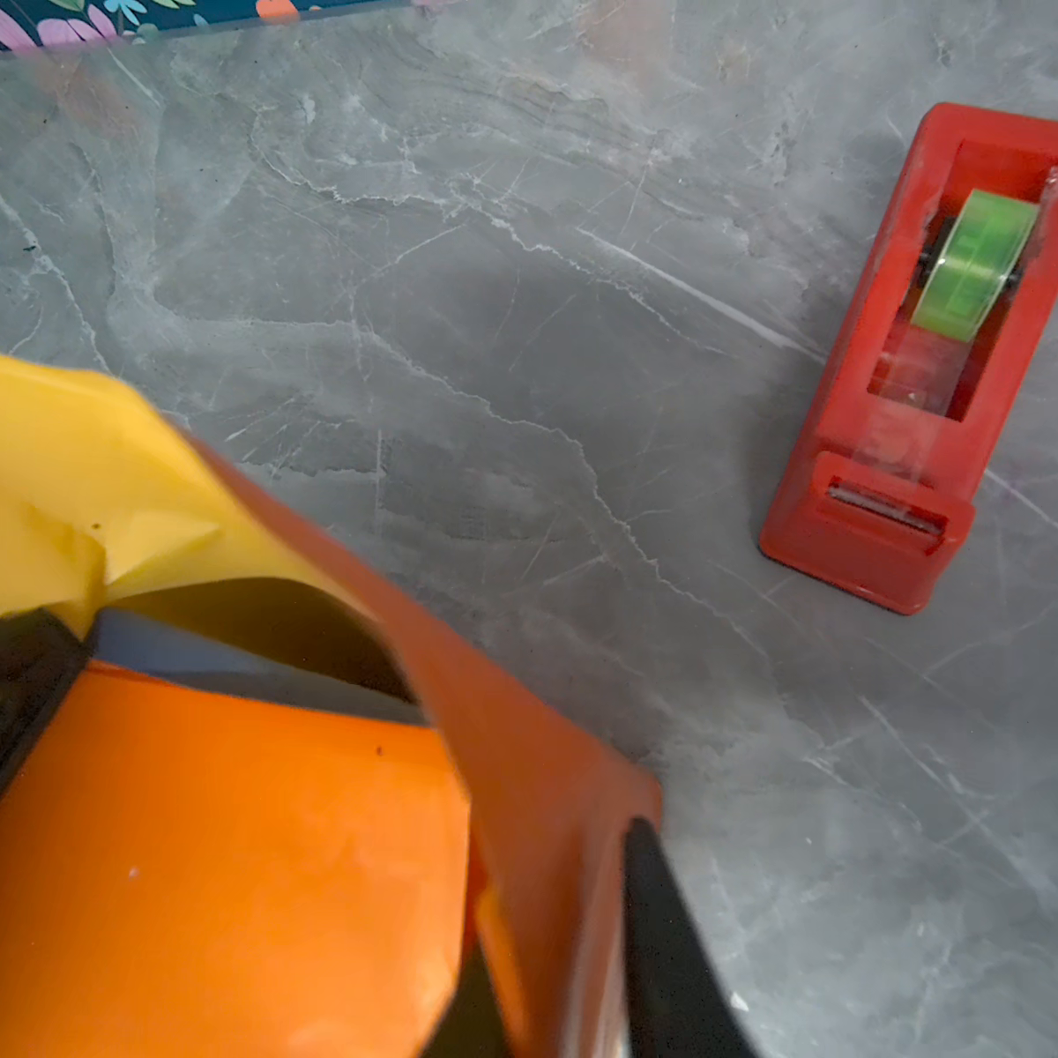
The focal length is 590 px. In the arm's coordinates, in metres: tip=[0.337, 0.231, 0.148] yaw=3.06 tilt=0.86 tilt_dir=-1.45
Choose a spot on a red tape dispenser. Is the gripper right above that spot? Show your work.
Red tape dispenser: pixel (869, 519)
Spot straight below the gripper: (574, 853)
Gap right in the image ≈ 0.072 m
Gap up in the image ≈ 0.076 m
Image right, in the arm's axes = (cos(yaw), sin(yaw)) = (cos(3.06), sin(3.06)) = (-0.997, 0.082)
Image up, in the arm's axes = (-sin(yaw), cos(yaw)) = (-0.082, -0.997)
Move = gap right · image right + gap up · image up = 0.072 · (-0.997, 0.082) + 0.076 · (-0.082, -0.997) = (-0.078, -0.070) m
New position = tip + move = (0.337, 0.231) + (-0.078, -0.070) = (0.259, 0.161) m
Distance to move = √((-0.078)² + (-0.070)²) = 0.105 m
Lined up (within 0.02 m)? 0.105 ≥ 0.02, so no
